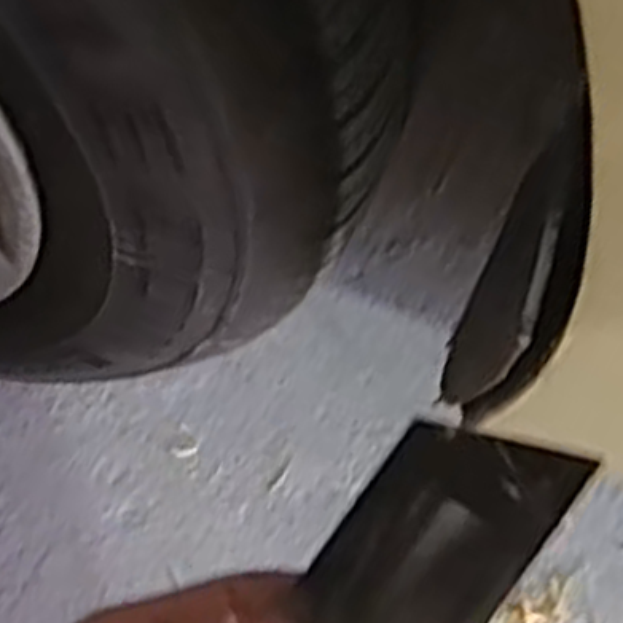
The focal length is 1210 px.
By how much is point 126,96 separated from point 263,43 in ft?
0.114

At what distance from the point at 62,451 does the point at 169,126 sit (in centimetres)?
37.9

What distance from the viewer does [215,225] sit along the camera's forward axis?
345 millimetres

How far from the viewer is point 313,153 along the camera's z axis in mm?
322

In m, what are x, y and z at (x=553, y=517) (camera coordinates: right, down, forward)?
(0.051, 0.044, 0.260)

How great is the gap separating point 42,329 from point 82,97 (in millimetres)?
188

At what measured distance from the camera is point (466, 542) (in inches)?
10.84

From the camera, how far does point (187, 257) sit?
0.366m

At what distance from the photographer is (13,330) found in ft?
1.567

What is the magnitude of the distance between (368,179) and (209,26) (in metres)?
0.097

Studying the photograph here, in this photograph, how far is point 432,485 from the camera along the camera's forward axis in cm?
29.9

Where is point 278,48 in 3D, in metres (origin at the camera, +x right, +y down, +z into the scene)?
(-0.008, -0.058, 0.284)

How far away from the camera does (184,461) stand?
2.146ft

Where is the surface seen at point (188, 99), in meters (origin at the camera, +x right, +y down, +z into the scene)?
(-0.029, -0.049, 0.292)

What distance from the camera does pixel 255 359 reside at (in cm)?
68.4

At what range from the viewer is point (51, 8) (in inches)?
10.44
